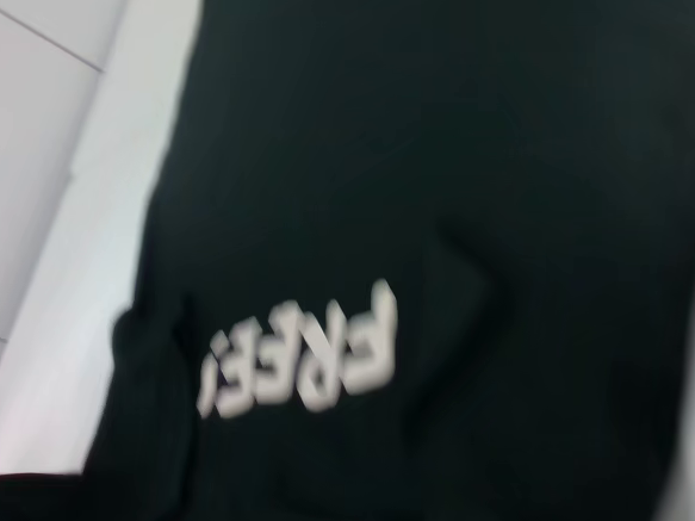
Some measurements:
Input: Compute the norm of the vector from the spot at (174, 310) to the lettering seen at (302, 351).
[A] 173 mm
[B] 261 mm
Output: A
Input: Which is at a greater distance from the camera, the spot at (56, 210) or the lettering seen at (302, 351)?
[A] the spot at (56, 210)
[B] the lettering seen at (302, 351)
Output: A
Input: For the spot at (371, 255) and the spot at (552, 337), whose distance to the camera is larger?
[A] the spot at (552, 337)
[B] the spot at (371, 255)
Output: B
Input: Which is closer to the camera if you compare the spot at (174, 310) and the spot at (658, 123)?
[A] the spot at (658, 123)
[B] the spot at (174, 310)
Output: A
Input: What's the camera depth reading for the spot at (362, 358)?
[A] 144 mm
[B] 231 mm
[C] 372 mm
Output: C
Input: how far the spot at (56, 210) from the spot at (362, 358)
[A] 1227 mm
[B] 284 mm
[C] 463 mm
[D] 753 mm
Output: D
